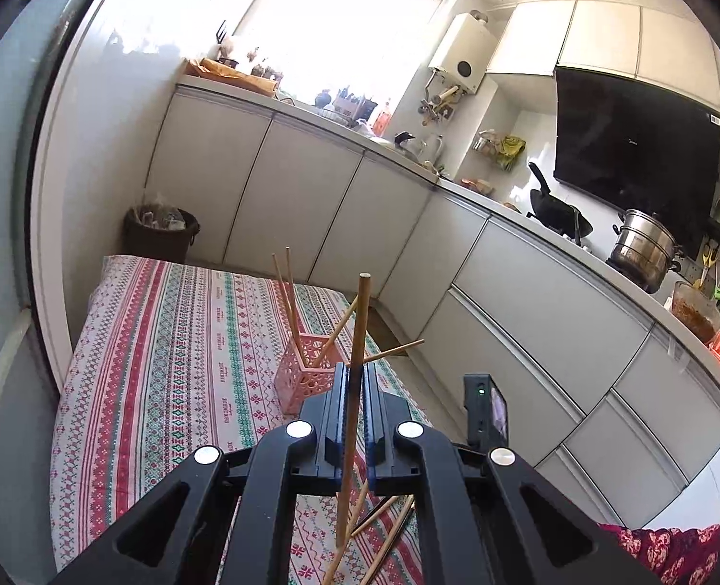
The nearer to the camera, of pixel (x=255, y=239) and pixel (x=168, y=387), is pixel (x=168, y=387).
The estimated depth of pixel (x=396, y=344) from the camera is 137.5cm.
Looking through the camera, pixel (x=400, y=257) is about 146.6cm away.
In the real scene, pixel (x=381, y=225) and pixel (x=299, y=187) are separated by 42.2cm, point to point.
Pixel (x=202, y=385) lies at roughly 36.4cm from the camera.
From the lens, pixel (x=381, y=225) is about 133.7cm away.
